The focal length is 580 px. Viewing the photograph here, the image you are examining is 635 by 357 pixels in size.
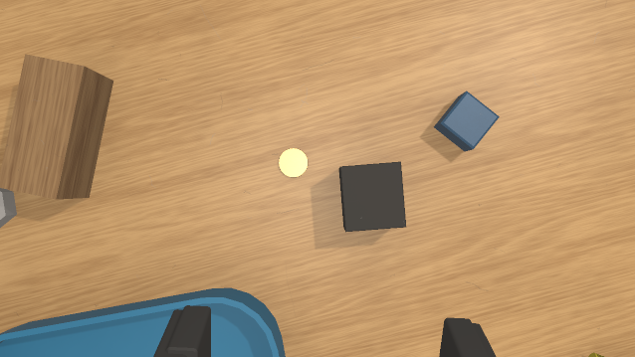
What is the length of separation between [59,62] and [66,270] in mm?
134

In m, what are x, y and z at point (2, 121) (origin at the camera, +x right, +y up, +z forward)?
(-0.203, 0.037, 0.376)

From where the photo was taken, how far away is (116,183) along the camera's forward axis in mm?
375

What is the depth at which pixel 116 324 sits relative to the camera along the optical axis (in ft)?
1.217

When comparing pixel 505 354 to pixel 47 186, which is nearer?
pixel 47 186

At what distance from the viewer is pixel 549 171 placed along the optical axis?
37.1cm

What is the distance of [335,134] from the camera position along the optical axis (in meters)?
0.373

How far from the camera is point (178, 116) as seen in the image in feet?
1.230

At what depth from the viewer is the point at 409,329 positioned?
371mm

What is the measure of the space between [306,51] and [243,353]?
0.646ft

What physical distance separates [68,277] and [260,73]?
18.1cm

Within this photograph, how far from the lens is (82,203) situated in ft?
1.231

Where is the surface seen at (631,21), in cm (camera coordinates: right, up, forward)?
(20.0, 10.0, 37.1)

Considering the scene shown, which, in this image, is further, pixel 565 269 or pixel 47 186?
pixel 565 269

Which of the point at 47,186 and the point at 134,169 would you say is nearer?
the point at 47,186

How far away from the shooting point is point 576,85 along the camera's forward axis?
1.217ft

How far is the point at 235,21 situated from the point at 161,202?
0.412 ft
